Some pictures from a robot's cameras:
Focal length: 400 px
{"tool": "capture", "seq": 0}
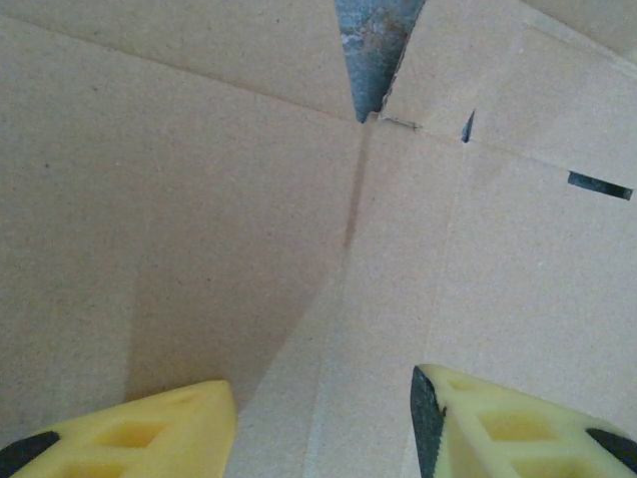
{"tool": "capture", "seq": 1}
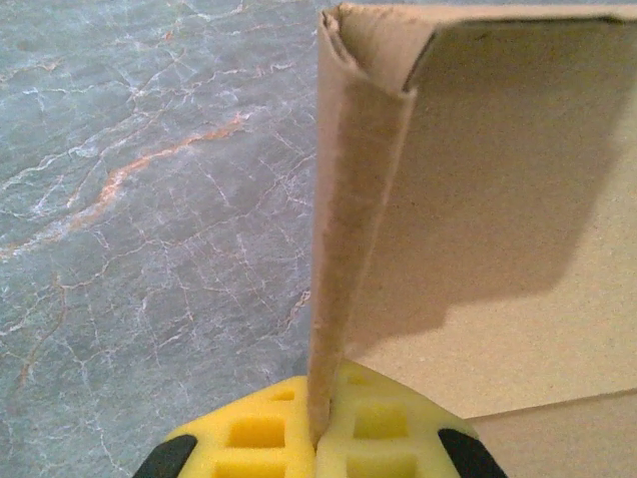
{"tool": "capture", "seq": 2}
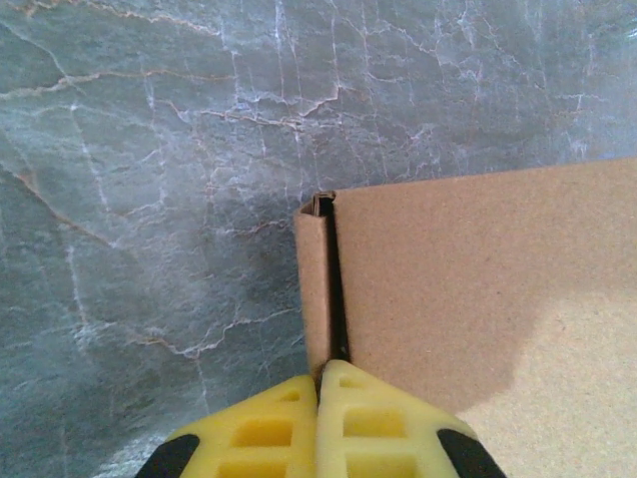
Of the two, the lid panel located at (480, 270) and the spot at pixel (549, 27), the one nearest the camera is the lid panel located at (480, 270).
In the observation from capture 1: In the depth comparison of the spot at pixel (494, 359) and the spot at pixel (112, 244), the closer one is the spot at pixel (494, 359).
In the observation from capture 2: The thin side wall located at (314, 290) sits 8.9 cm from the camera.
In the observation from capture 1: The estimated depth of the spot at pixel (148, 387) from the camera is 14.6 cm.
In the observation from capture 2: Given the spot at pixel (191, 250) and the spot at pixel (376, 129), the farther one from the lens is the spot at pixel (376, 129).
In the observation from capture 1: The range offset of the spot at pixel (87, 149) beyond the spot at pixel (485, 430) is 5.8 cm.
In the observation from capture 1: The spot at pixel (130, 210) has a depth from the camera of 18.2 cm.
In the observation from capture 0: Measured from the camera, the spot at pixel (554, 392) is 16.6 cm away.
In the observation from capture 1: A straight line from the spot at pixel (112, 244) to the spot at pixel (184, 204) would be 3.6 cm long.
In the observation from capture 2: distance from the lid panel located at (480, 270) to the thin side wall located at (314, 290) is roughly 4.2 cm
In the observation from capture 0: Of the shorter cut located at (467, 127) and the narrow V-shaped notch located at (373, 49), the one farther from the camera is the shorter cut.
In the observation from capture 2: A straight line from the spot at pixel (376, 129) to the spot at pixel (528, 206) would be 6.2 cm long.
